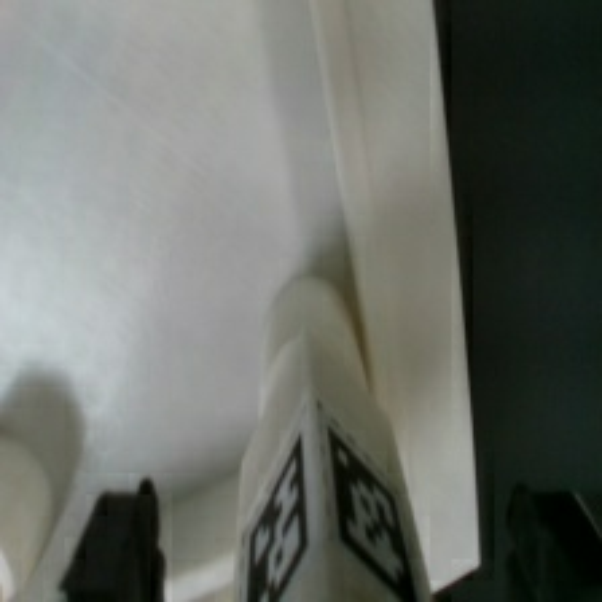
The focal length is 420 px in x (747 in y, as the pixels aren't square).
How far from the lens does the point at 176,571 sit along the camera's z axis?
0.141m

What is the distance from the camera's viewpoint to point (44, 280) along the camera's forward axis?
0.461 ft

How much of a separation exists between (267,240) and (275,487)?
58mm

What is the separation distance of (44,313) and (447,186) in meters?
0.131

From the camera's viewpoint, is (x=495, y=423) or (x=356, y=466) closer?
(x=356, y=466)

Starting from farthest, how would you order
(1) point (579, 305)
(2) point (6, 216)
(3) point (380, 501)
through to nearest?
(1) point (579, 305) > (2) point (6, 216) > (3) point (380, 501)

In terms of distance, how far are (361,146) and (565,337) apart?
0.329 feet

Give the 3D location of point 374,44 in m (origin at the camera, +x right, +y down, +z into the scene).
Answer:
(0.017, -0.036, 0.107)

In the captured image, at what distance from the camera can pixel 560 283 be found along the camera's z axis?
15.5cm

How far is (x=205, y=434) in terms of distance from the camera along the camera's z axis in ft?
0.512

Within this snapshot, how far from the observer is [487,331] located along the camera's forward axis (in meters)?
0.157

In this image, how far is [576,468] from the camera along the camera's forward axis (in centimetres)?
17.3

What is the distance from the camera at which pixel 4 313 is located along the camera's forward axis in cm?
14.2

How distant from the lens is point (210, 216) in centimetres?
13.9

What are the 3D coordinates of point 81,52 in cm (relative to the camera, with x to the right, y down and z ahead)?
(-6.6, -4.1, 12.6)

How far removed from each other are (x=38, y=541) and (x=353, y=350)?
0.116m

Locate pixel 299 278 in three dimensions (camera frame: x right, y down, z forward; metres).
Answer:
(-0.002, -0.004, 0.145)

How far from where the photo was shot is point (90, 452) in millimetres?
155

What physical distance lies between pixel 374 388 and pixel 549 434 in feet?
0.283

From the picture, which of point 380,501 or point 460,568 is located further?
point 460,568

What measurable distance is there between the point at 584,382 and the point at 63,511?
0.200 m

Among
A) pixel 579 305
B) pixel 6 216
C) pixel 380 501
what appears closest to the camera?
pixel 380 501
